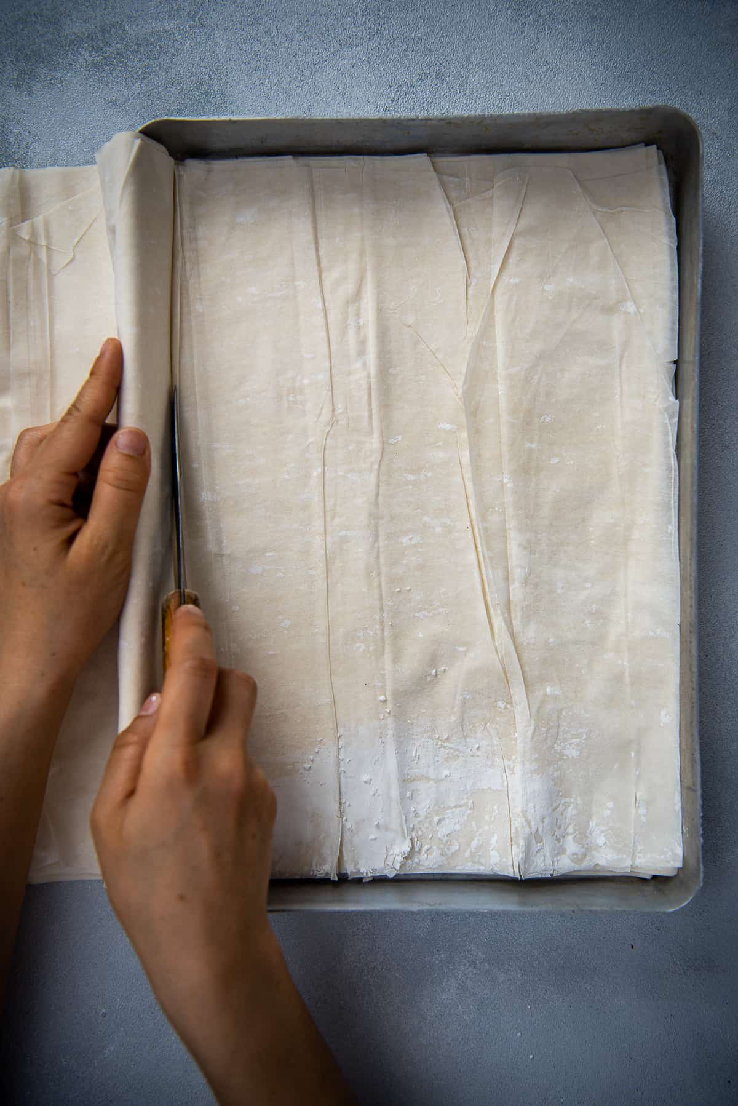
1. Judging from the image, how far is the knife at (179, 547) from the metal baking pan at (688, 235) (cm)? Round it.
26 cm
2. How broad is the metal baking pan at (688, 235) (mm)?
271 mm
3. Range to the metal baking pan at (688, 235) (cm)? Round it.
34 cm
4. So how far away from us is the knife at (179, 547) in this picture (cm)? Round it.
33 cm
